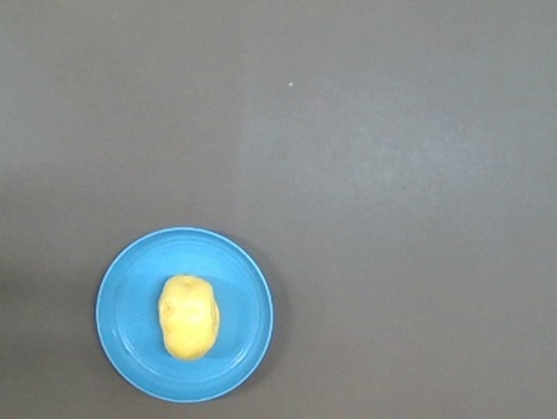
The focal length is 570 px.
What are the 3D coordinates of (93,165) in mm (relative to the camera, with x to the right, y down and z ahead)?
(-210, -49, 652)

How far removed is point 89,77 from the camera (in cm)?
65.1

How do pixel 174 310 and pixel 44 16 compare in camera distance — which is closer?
pixel 174 310

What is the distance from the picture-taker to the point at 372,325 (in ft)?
2.128

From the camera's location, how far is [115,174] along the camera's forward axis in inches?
25.65

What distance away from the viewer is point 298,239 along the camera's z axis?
0.649 m

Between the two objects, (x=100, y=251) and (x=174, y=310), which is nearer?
(x=174, y=310)

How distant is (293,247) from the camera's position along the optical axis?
25.55 inches

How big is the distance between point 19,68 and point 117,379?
0.372m

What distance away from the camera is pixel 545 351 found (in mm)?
647

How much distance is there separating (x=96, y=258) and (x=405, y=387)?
1.272 feet

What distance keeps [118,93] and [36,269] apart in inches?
8.77

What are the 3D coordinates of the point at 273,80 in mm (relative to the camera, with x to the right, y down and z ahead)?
(-6, -142, 648)

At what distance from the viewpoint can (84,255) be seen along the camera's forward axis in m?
0.653

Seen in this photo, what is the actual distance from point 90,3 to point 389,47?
33.6 centimetres

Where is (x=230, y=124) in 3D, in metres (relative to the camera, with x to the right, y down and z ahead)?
(-0.054, -0.094, 0.649)

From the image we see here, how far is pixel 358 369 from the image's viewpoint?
64.9 centimetres

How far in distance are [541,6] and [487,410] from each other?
0.459 m

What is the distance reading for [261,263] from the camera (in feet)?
2.131

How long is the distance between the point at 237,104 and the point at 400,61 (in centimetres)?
18.6
